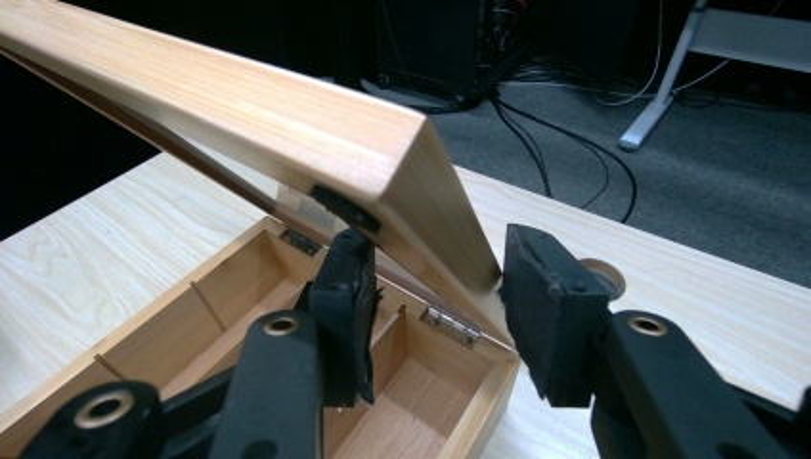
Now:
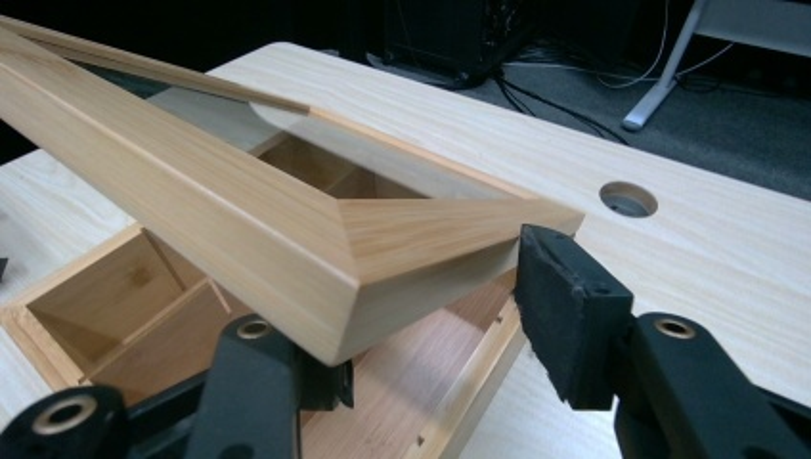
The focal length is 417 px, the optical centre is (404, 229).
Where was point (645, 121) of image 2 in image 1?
[642, 140]
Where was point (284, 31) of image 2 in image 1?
[280, 56]
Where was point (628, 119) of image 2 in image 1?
[624, 138]
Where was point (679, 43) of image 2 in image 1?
[675, 57]
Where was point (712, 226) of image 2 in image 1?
[680, 310]
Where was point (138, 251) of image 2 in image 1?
[93, 378]
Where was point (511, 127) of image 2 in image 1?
[484, 195]
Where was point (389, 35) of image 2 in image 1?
[383, 60]
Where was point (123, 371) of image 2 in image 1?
out of view
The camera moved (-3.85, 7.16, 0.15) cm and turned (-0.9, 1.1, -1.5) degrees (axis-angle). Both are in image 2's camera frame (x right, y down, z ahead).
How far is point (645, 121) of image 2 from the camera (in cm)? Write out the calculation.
Match in image 1: (642, 140)
Lens distortion: small
Without the rotation = (642, 140) rotated by (0.9, -1.1, 1.5) degrees = (635, 140)
Parallax in y = 140 - 121 = 19 px
Pixels from centre = 140 - 229 = -89 px
Depth = (focal length * move down - pixels from centre * move ahead) / parallax = (417 * 7.16 - (-89) * 0.15) / 19 = (2985.72 - (-13.35)) / 19 = 2999.07 / 19 = 157.8 cm
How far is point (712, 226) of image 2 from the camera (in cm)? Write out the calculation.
Match in image 1: (680, 310)
Lens distortion: small
Without the rotation = (680, 310) rotated by (0.9, -1.1, 1.5) degrees = (666, 309)
Parallax in y = 309 - 226 = 83 px
Pixels from centre = 309 - 229 = 80 px
Depth = (focal length * move down - pixels from centre * move ahead) / parallax = (417 * 7.16 - 80 * 0.15) / 83 = (2985.72 - 12) / 83 = 2973.72 / 83 = 35.8 cm
